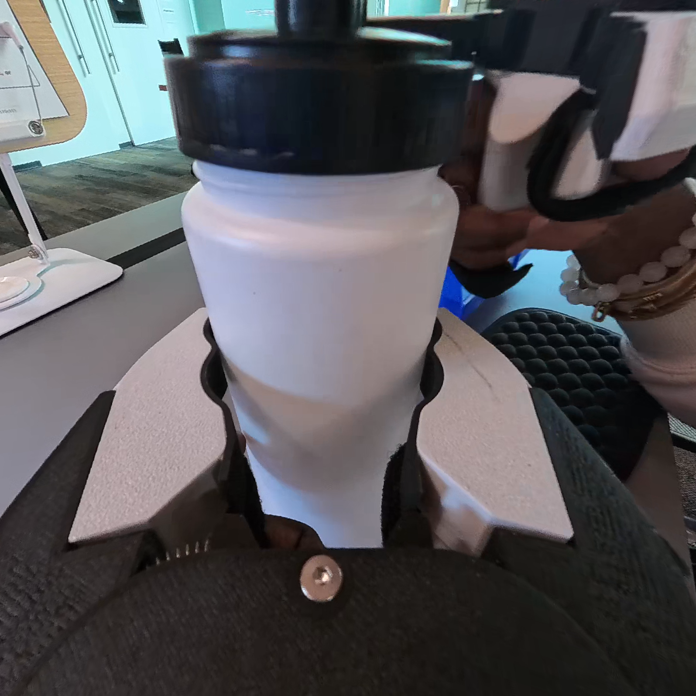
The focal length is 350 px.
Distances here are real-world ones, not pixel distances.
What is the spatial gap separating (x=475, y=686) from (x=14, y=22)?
1.824 ft

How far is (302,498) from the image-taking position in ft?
0.40

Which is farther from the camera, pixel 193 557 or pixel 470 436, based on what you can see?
pixel 470 436

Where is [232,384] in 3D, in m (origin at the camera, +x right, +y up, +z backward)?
(-0.035, -0.011, -0.104)

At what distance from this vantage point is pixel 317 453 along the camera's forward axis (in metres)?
0.11

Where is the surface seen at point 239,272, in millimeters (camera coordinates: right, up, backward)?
(-23, 16, -72)

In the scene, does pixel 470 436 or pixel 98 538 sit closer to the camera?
pixel 98 538

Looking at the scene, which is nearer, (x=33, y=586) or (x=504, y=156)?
(x=33, y=586)

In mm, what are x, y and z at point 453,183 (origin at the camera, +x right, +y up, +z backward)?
(46, 74, -160)

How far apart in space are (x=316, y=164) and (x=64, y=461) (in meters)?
0.07

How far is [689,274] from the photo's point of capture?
0.17 m

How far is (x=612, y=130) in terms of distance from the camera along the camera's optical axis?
6.4cm

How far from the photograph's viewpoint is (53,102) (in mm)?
339

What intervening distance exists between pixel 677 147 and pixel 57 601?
0.12 meters

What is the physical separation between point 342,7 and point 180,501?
9.5cm

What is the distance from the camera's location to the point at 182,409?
8.0cm

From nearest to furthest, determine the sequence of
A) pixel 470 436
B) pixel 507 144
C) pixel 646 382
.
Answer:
pixel 470 436, pixel 507 144, pixel 646 382

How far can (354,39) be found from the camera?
5.4 cm

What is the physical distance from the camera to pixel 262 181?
0.205ft

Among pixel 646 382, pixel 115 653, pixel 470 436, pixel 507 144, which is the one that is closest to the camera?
pixel 115 653

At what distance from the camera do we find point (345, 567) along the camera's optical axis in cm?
5.2

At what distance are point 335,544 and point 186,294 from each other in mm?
339

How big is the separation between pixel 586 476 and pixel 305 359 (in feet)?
0.20
